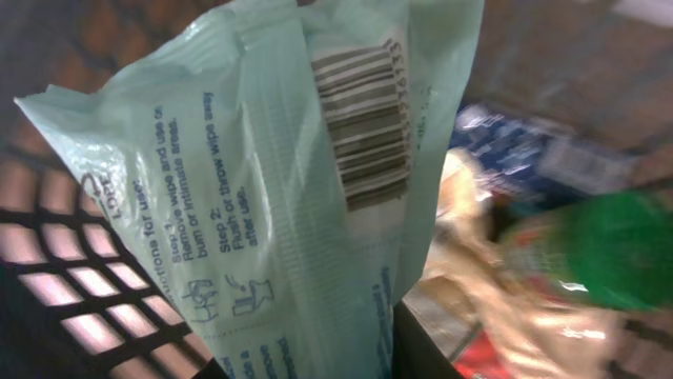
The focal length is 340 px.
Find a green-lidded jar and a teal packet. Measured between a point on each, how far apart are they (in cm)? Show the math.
Green-lidded jar: at (587, 253), depth ≈ 19.1 cm
Teal packet: at (253, 158), depth ≈ 6.6 cm
Difference in the image plane ≈ 16.4 cm
Depth difference = 19.1 − 6.6 = 12.5 cm
Straight-line distance = √(difference in the image plane² + depth difference²) = √(16.4² + 12.5²) = 20.6 cm
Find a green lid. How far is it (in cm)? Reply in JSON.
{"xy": [617, 235], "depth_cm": 19.0}
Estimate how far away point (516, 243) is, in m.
0.245
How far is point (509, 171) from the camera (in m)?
0.259
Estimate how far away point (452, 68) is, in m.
0.069
